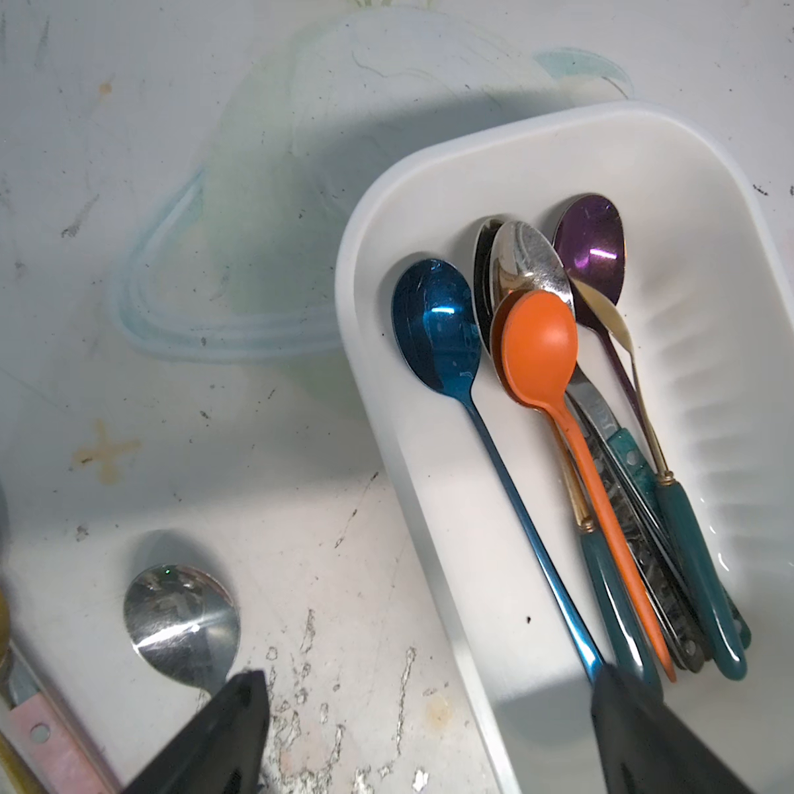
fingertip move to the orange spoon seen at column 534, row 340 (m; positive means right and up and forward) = 0.042, 0.032, 0.116
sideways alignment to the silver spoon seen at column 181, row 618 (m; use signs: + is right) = -0.090
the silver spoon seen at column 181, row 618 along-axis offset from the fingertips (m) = 0.051
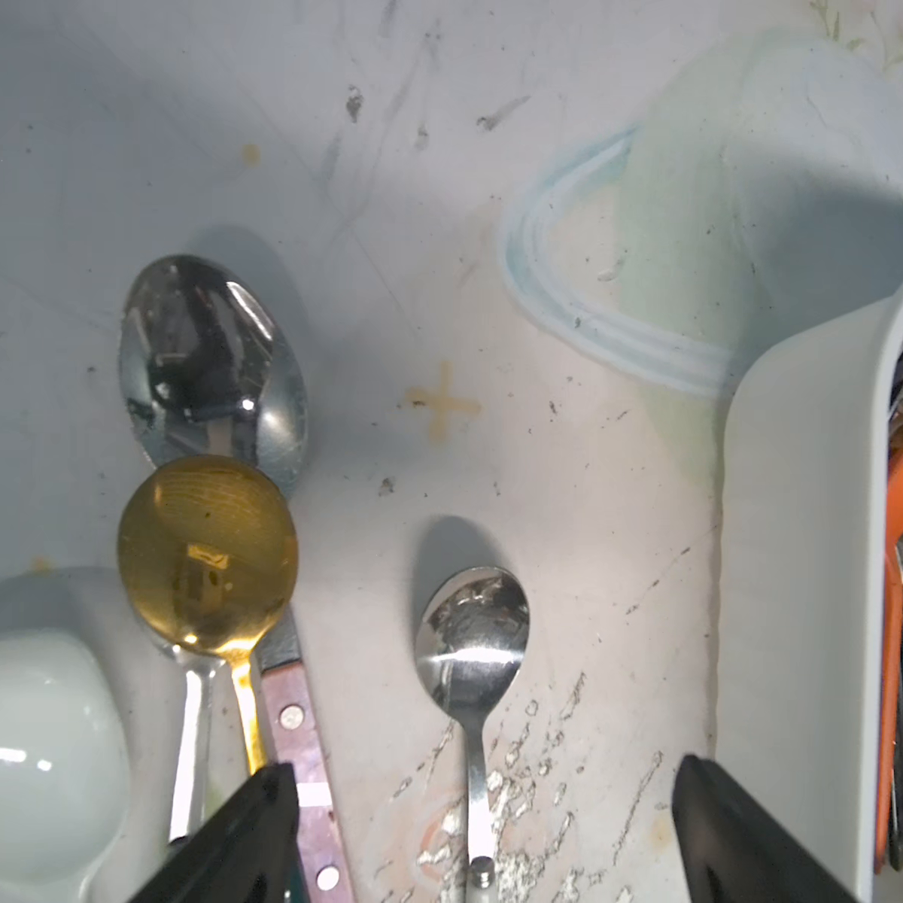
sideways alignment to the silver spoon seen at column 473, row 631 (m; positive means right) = -0.004
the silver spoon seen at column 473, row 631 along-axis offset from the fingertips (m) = 0.046
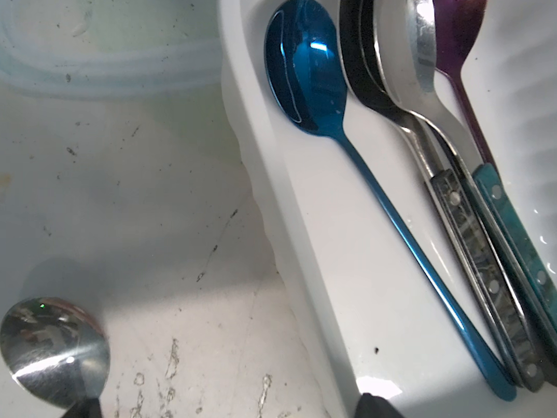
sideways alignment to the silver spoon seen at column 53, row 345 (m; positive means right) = -0.063
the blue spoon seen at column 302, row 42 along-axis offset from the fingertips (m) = 0.086
